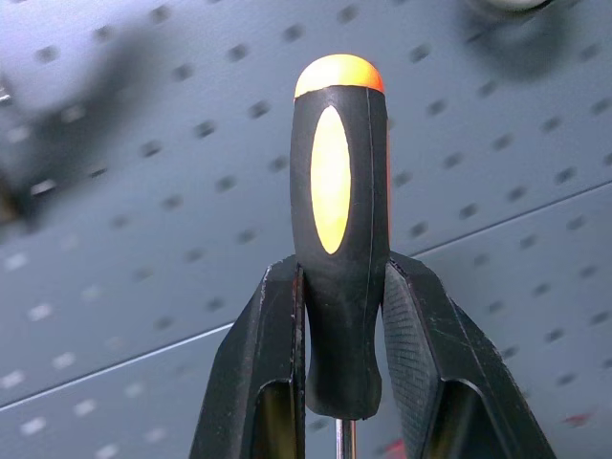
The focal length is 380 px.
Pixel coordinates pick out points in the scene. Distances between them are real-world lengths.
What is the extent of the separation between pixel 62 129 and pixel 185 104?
0.056m

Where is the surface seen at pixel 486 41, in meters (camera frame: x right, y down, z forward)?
(0.086, -0.091, 0.176)

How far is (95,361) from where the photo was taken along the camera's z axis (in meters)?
0.189

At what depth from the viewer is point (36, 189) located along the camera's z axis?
17.3cm

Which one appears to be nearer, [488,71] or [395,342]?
[395,342]

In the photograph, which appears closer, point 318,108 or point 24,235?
point 318,108

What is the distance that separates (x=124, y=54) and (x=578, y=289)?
0.256 metres

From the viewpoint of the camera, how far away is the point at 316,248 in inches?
3.45

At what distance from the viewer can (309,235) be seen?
88 millimetres

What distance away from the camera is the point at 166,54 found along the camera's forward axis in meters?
0.167

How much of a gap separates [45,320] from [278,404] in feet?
0.577

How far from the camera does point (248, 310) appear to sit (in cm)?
7.6

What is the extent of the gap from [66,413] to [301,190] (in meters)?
0.190

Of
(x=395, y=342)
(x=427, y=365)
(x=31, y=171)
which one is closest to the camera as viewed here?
(x=427, y=365)

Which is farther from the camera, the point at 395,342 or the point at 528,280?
the point at 528,280

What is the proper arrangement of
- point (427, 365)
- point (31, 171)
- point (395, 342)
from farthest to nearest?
point (31, 171), point (395, 342), point (427, 365)

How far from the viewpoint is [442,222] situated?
189 millimetres

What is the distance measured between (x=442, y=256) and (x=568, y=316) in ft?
0.268

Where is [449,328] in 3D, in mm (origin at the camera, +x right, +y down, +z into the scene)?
(26, 18, 68)

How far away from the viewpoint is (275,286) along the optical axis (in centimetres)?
8.0

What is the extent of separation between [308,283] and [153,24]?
14.5 cm

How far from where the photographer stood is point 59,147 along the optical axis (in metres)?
0.170

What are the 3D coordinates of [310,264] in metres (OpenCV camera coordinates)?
(0.001, 0.008, 0.089)
